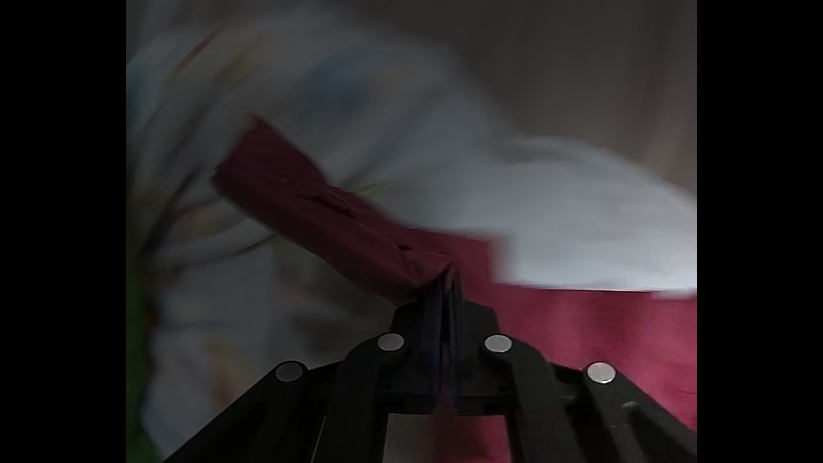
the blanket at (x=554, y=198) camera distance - 31.3 cm
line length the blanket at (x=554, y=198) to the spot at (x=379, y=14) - 32.4 cm
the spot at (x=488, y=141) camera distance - 37.7 cm
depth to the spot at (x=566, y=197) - 30.9 cm
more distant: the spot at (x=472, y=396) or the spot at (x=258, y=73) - The spot at (x=258, y=73)
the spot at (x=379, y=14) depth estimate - 36.9 cm
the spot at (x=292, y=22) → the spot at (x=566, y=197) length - 31.2 cm
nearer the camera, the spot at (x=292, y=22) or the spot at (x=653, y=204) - The spot at (x=292, y=22)
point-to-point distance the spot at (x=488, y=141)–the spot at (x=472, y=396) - 35.1 cm
